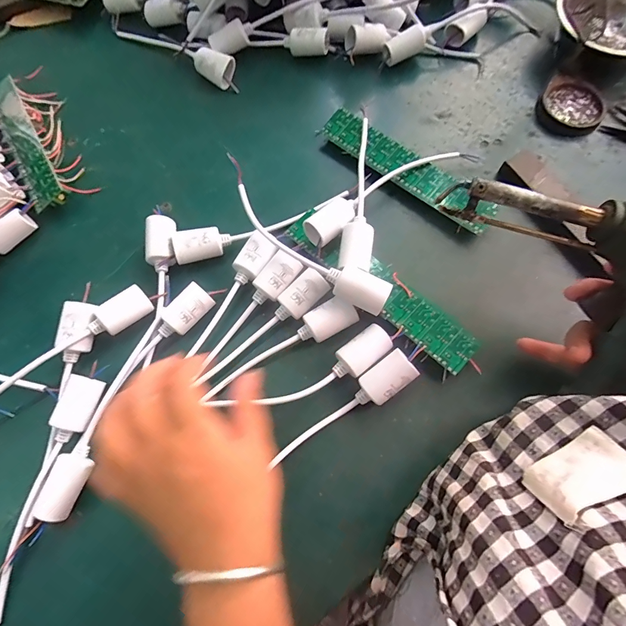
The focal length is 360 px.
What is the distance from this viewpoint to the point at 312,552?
0.278 metres

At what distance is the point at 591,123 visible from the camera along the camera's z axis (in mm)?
381

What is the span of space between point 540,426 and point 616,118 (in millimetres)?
357

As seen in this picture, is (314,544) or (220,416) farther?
(314,544)

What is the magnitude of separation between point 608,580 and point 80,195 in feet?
1.709

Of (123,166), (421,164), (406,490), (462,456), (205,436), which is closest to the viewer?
(205,436)

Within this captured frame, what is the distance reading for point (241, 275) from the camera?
34.3cm

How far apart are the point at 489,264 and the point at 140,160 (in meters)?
0.397

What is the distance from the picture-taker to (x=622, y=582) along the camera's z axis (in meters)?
0.161

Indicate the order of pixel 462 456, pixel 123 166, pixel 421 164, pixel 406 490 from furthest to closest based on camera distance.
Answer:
pixel 123 166 → pixel 421 164 → pixel 406 490 → pixel 462 456

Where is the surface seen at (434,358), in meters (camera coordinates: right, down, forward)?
(0.105, 0.039, 0.313)

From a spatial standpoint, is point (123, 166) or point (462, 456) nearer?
point (462, 456)

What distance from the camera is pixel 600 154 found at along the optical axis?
376mm

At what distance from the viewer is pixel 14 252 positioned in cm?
37.7

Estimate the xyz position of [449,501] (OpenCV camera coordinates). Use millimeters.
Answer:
(90, 125, 240)

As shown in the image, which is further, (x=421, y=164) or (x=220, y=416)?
(x=421, y=164)

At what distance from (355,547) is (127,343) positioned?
263 mm

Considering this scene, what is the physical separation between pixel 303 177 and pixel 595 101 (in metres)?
0.321

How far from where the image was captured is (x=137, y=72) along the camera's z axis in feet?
1.497

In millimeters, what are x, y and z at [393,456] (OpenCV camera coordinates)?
(67, 119, 301)

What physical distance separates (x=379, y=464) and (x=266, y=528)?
4.76 inches

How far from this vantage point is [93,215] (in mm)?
396

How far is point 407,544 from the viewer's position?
27.0 centimetres
